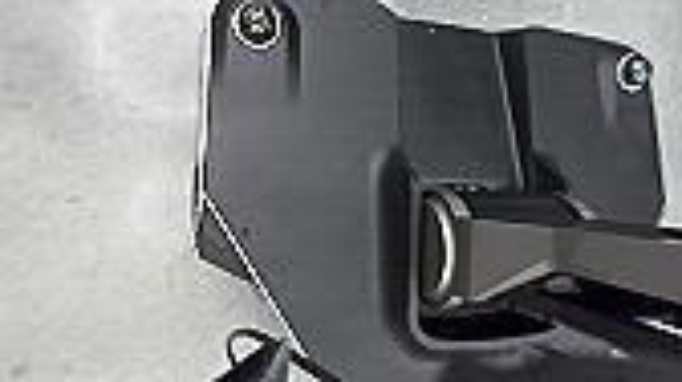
Which object, point <578, 58> or point <91, 339>, has more distance to the camera?
Point <91, 339>.

From where this photo was taken, how far away is point <265, 176>? No need to be exact.
411 millimetres.

How far from the camera would you say point <54, 58> is? No need to be exact.
644 millimetres.

At what distance from the camera does point <452, 294> appear? No need to be exact.
353 millimetres.

In this image, is point <367, 67> over 900 millimetres away from the camera? Yes or no?
No.

what depth is point <95, 225> at
No need to be exact.
667 millimetres.

